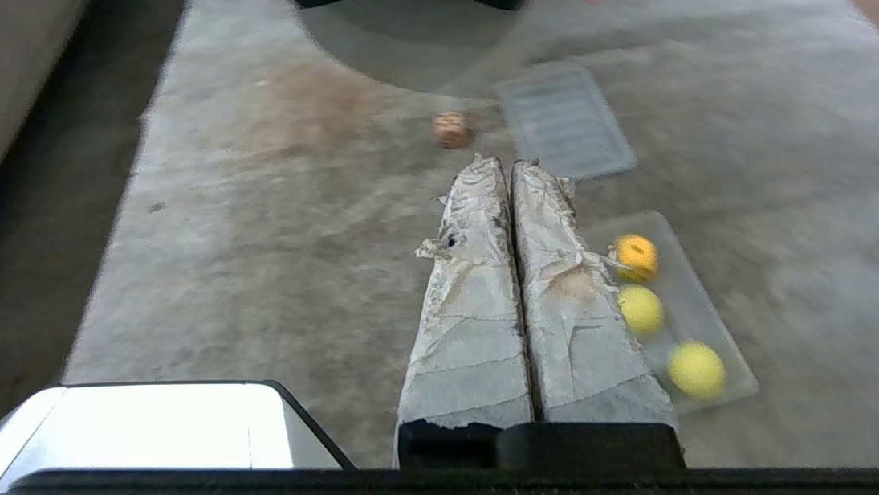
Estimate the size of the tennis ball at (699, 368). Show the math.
Real span ≈ 6.4 cm
Opposite edges: (679, 389), (715, 353)
Span in the image = √((715 - 679)² + (389 - 353)²) = 51 px
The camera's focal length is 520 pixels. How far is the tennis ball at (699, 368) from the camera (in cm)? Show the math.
Depth = focal length × real span / span in the image = 520 × 6.4 / 51 = 65.3 cm
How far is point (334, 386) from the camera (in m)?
0.734
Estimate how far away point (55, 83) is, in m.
1.196
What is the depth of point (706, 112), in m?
0.964
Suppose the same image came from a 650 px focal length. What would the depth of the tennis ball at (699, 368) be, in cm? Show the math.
Depth = focal length × real span / span in the image = 650 × 6.4 / 51 = 81.6 cm
